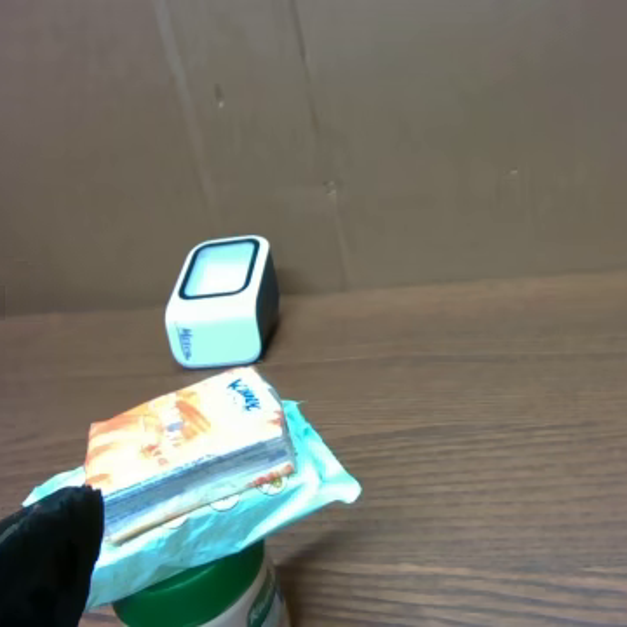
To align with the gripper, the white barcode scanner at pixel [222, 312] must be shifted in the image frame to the right.
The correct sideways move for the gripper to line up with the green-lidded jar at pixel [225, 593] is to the left.
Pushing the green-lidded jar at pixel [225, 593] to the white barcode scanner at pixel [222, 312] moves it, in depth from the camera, farther
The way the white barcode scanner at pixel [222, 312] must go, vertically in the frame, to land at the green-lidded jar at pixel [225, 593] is down.
